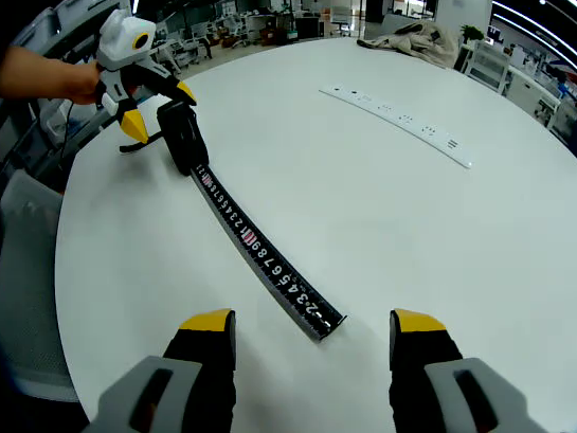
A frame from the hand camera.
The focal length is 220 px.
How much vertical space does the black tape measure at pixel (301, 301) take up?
I'd say 1.7 cm.
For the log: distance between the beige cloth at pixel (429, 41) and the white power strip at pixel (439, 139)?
That's roughly 75.3 cm.
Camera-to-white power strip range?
Its depth is about 29.1 cm.
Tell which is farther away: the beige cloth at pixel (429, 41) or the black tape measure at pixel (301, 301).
That's the beige cloth.
